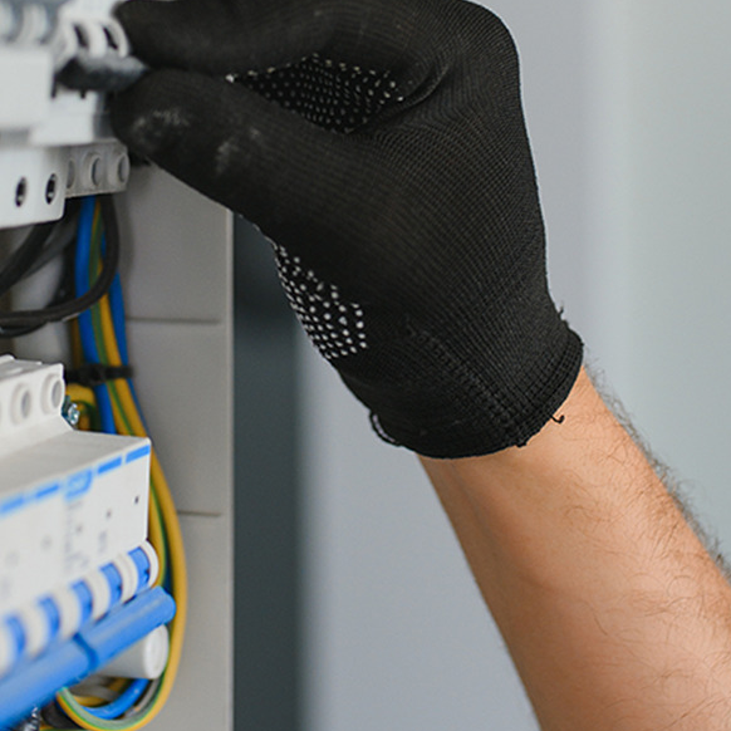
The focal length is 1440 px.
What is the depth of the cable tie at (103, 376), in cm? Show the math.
Endpoints: (64, 375), (131, 377)
Physical size ≈ 3.0 cm
Size in pixels = √((131 − 64)² + (377 − 375)²) = 67 px
Depth = focal length × physical size ÷ size in pixels = 1440 × 3.0 ÷ 67 = 64.5 cm
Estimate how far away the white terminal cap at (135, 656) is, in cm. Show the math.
Endpoints: (97, 673), (166, 625)
Physical size ≈ 3.5 cm
Size in pixels = √((166 − 97)² + (673 − 625)²) = 84 px
Depth = focal length × physical size ÷ size in pixels = 1440 × 3.5 ÷ 84 = 60.0 cm
